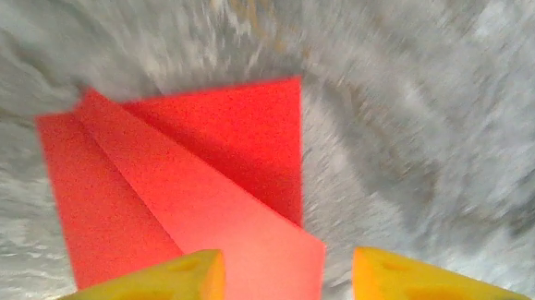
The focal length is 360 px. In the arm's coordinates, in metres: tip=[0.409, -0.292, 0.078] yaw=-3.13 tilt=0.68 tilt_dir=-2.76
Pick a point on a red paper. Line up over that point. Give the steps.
Red paper: pixel (273, 260)
Going straight down, the gripper lands at: (201, 201)
Error right in the image ≈ 0.028 m
Error up in the image ≈ -0.032 m
Image right, in the arm's axes = (cos(yaw), sin(yaw)) = (cos(-3.13), sin(-3.13)) = (-1.000, -0.012)
Image up, in the arm's axes = (-sin(yaw), cos(yaw)) = (0.012, -1.000)
Move = error right * image right + error up * image up = 0.028 * (-1.000, -0.012) + (-0.032) * (0.012, -1.000) = (-0.028, 0.032) m
Target = tip + move = (0.409, -0.292) + (-0.028, 0.032) = (0.381, -0.260) m
Distance to move = sqrt((-0.028)^2 + 0.032^2) = 0.043 m
Already lined up (within 0.02 m)? 0.043 >= 0.02, so no
